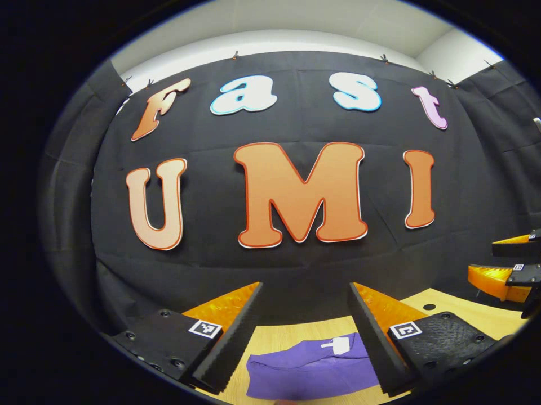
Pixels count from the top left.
camera distance: the surface at (378, 319) less than the surface at (333, 242)?
Answer: Yes
What's the length of the vector from the table at pixel (306, 334) to the surface at (333, 160)?
Answer: ~723 millimeters
Could you estimate how far the table at pixel (306, 334) is from the camera?
Answer: ~506 millimeters
does the surface at (333, 160) sit further than 200 millimeters away from the lens
Answer: Yes
I'd like the distance from the camera to the surface at (457, 237).
Answer: ~502 millimeters
What is the depth value of the surface at (300, 221)?
Answer: ~499 millimeters
Based on this photo, what's the distance between the surface at (457, 237) and the surface at (332, 179)?
Answer: ~768 millimeters
I'd like to know the distance between the surface at (378, 319) and the surface at (300, 221).
Answer: ~436 millimeters
